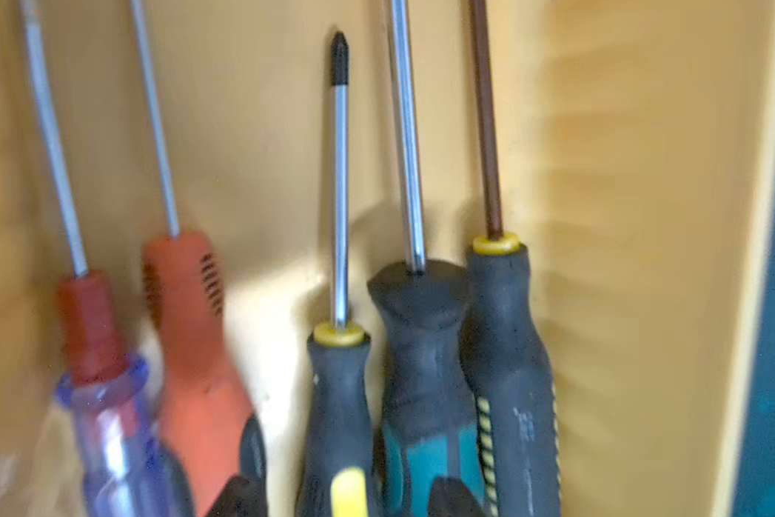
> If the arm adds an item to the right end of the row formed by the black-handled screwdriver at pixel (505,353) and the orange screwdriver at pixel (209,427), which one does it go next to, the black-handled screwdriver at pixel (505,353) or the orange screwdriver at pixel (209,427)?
the black-handled screwdriver
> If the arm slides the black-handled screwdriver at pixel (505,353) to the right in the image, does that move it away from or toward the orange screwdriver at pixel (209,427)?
away from
